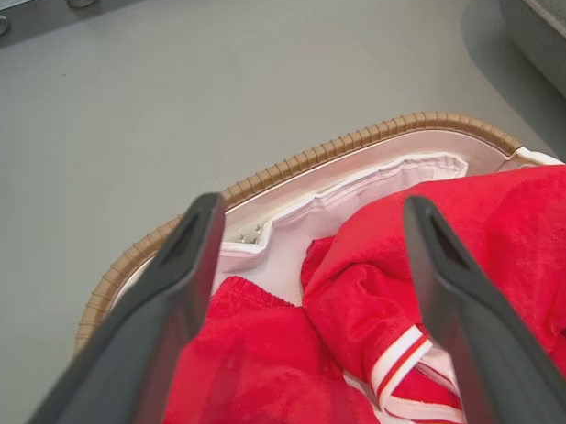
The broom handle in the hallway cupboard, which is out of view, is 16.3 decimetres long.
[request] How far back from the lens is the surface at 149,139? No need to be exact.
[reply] Close to 46 cm.
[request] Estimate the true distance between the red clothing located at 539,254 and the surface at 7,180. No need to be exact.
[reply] 45 cm
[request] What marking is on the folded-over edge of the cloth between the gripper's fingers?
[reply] Stripes
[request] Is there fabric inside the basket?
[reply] Yes, there is fabric inside the basket.
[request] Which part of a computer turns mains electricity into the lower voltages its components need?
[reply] The power supply unit
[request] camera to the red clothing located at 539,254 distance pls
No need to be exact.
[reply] About 25 cm from the camera.
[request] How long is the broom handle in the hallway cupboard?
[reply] 16.3 decimetres
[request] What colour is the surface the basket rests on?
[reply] The surface is grey.
